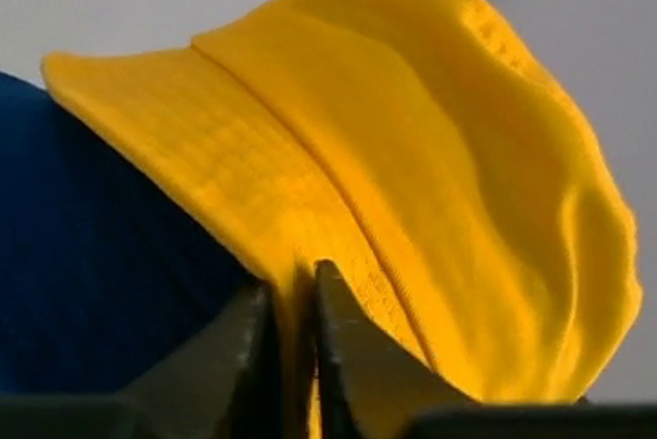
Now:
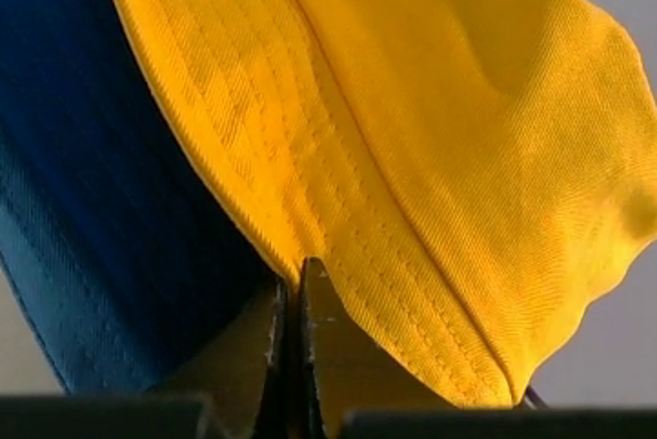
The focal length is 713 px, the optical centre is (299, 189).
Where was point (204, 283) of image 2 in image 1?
moved
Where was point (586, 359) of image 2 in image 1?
out of view
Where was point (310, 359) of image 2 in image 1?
on the gripper
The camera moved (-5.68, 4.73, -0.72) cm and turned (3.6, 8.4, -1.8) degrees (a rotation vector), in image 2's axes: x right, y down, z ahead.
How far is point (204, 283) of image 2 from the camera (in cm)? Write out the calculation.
Same point in image 1: it moved, so can't triangulate
Depth by eye ≈ 13.9 cm
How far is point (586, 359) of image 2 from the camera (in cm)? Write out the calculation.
Same point in image 1: out of view, so can't triangulate
Depth by eye ≈ 81.8 cm
